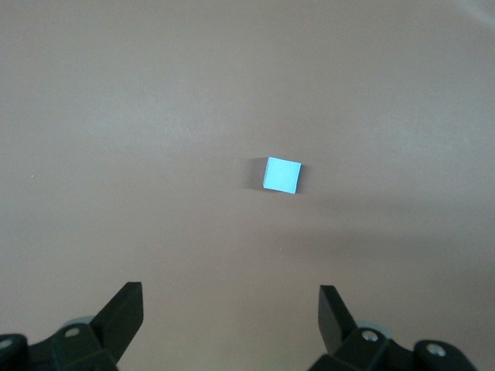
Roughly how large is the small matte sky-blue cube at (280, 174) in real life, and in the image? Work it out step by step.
Actual span: about 6.0 cm
Edge pixels: (265, 172), (297, 178)
Apparent span = sqrt((297 - 265)^2 + (178 - 172)^2) = 33 px
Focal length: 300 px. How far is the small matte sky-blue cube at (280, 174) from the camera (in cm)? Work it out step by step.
Depth = focal length * actual span / apparent span = 300 * 6.0 / 33 = 54.5 cm
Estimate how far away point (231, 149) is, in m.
0.628
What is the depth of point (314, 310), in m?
0.653
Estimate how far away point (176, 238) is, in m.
0.645
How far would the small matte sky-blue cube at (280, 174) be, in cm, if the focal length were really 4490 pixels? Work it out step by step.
Depth = focal length * actual span / apparent span = 4490 * 6.0 / 33 = 816.4 cm
